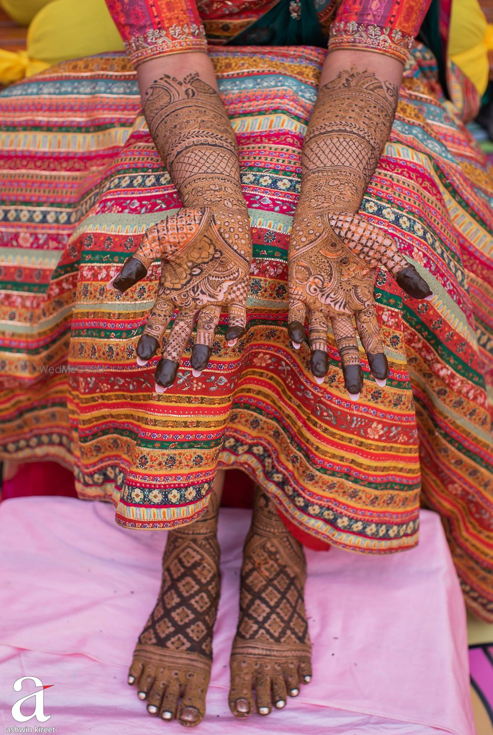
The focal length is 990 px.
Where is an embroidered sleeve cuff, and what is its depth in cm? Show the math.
Location: (370, 39)
Endpoints: (330, 31), (412, 46)
Size in the image = sqrt((412 - 330)**2 + (46 - 31)**2) = 83 px
Physical size ~ 8.8 cm
Distance from the camera = focal length * physical size / size in the image = 990 * 8.8 / 83 = 105.0 cm
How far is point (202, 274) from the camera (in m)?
0.875
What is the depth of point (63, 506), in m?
1.214
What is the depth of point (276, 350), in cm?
98.7
